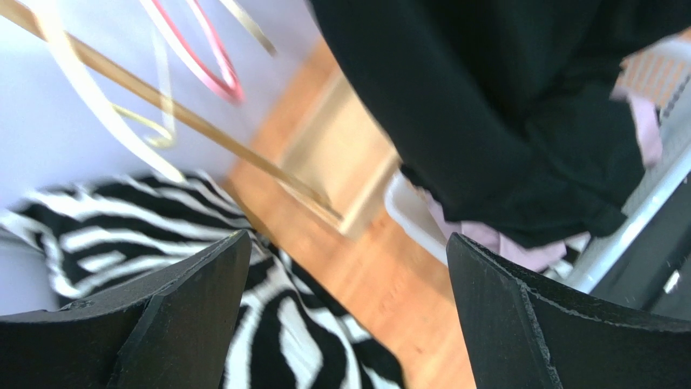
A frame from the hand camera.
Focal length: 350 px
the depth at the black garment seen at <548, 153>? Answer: It's about 34.7 centimetres away.
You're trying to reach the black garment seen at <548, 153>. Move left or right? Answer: Right!
